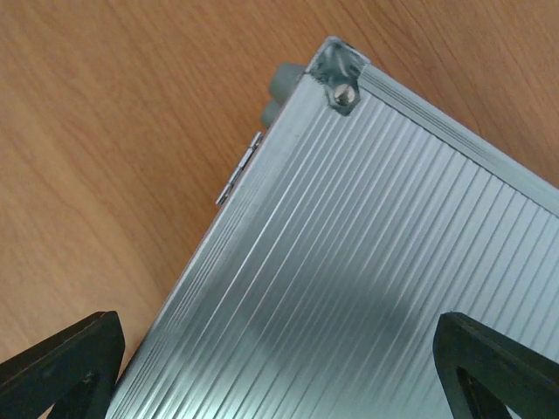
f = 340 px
the depth at the surface at [363, 378]? Approx. 97 mm
Give me the range from the camera to the surface at [374, 314]. Approx. 98 mm
Which is at a greater distance from the camera, the surface at [471, 67] or the surface at [430, 271]? The surface at [471, 67]
For the log: distance between the surface at [363, 378] and the surface at [471, 67]? Approx. 166 mm
If I'm looking through this camera, how far away is the surface at [316, 284]? Approx. 96 mm
